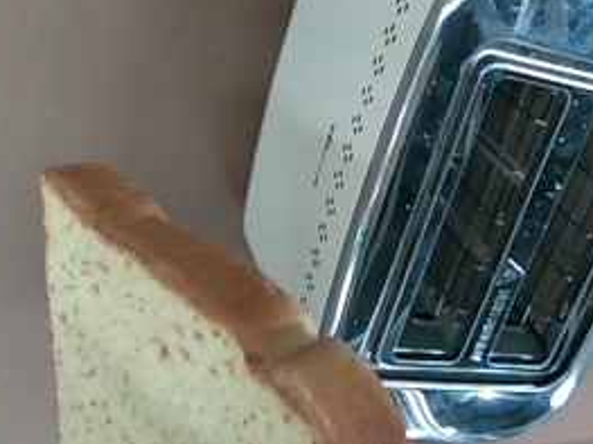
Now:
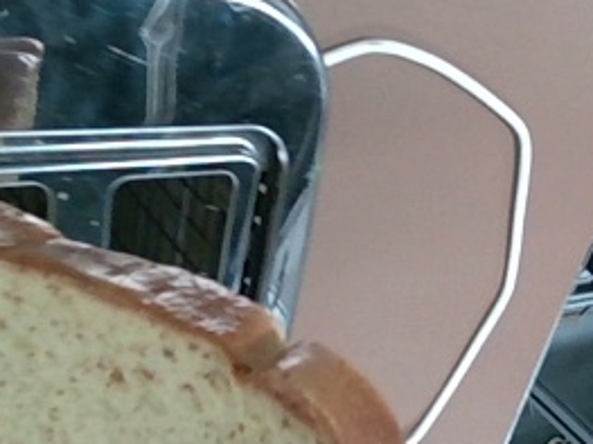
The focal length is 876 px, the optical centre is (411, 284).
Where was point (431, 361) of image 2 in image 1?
out of view
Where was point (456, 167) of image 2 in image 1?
out of view
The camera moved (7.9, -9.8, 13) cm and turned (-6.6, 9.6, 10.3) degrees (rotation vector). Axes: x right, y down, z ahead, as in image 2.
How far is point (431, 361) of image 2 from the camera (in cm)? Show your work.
Match in image 1: out of view, so can't triangulate
Depth by eye ≈ 67.3 cm
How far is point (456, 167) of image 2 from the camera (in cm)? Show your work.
Match in image 1: out of view, so can't triangulate
Depth by eye ≈ 57.0 cm
